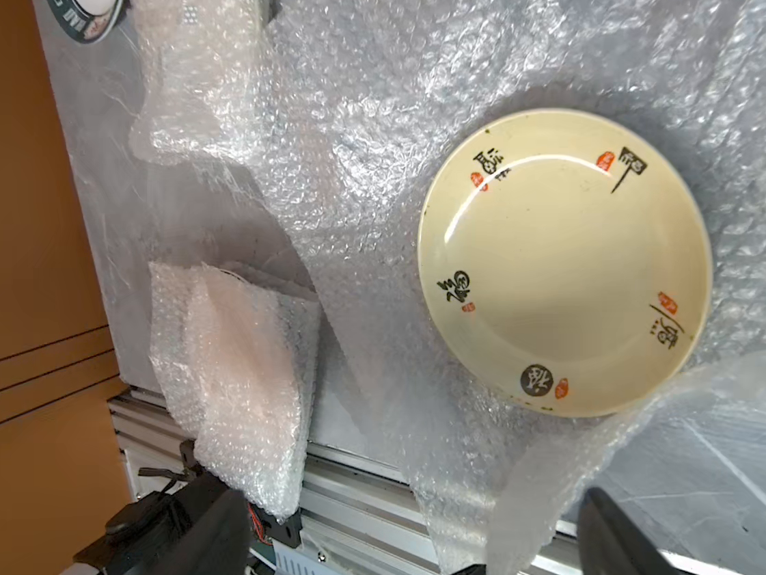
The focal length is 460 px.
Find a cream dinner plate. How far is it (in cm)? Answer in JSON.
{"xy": [562, 261], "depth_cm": 25.6}
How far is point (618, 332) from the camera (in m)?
0.242
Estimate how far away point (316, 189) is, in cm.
35.2
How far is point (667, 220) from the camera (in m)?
0.218
